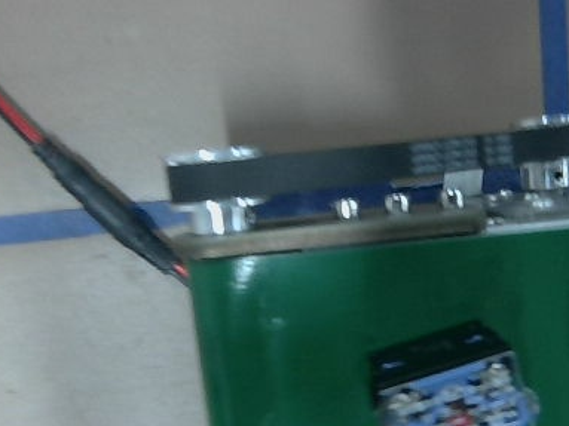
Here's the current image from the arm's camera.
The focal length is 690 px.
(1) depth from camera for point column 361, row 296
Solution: Roughly 199 millimeters.
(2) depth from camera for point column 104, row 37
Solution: Roughly 266 millimeters.
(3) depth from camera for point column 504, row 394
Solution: Roughly 191 millimeters.
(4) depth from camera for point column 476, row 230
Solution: Roughly 196 millimeters.
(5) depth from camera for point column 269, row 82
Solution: Roughly 266 millimeters.
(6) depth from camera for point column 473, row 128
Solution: Roughly 264 millimeters.
